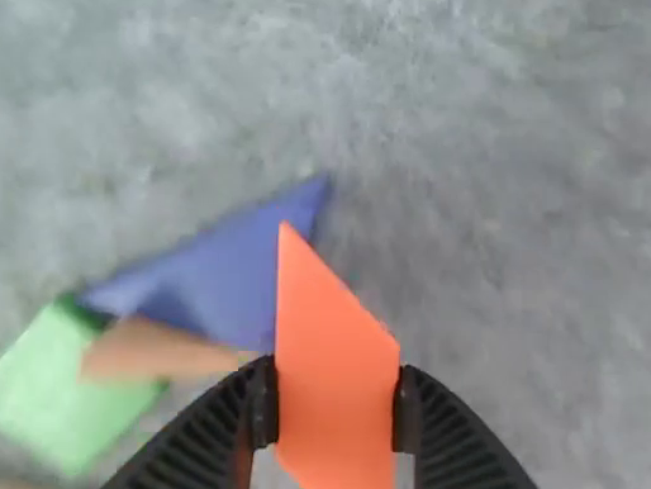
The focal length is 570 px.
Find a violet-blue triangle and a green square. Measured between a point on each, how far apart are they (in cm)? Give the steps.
Violet-blue triangle: pixel (219, 284), depth ≈ 15.0 cm
Green square: pixel (55, 385), depth ≈ 14.9 cm
Difference across the image ≈ 5.0 cm
Depth difference = 15.0 - 14.9 = 0.1 cm
Total distance = sqrt(difference across the image^2 + depth difference^2) = sqrt(5.0^2 + 0.1^2) = 5.0 cm
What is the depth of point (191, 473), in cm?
9.1
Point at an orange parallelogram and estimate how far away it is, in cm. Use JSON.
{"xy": [333, 406], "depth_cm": 12.2}
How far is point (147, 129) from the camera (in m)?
0.14
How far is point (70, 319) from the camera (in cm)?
14.4
